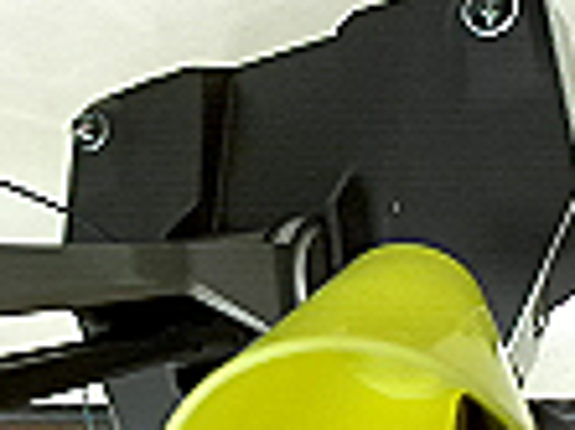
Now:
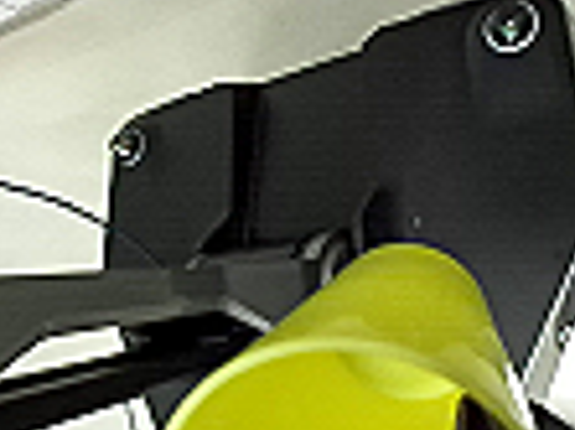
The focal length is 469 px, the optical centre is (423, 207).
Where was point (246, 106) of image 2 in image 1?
[215, 90]
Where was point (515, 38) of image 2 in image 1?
[494, 22]
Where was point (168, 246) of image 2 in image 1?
[133, 234]
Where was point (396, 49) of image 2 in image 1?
[371, 33]
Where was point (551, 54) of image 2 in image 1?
[530, 37]
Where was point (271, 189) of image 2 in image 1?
[243, 175]
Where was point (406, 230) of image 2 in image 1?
[384, 216]
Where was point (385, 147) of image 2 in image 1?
[362, 131]
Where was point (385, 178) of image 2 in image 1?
[362, 163]
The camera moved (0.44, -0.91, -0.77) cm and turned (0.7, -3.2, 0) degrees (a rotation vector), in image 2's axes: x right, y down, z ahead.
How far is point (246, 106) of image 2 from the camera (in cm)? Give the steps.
In image 1: (215, 90)
Lens distortion: small
Without the rotation = (215, 90) rotated by (-0.7, 3.2, 0) degrees = (246, 99)
Disparity in y = 99 - 106 = -7 px, too small to triangulate
Depth by eye ≈ 62.0 cm
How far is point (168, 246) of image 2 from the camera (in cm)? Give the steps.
In image 1: (133, 234)
Lens distortion: small
Without the rotation = (133, 234) rotated by (-0.7, 3.2, 0) degrees = (168, 239)
Disparity in y = 239 - 246 = -7 px, too small to triangulate
Depth by eye ≈ 59.2 cm
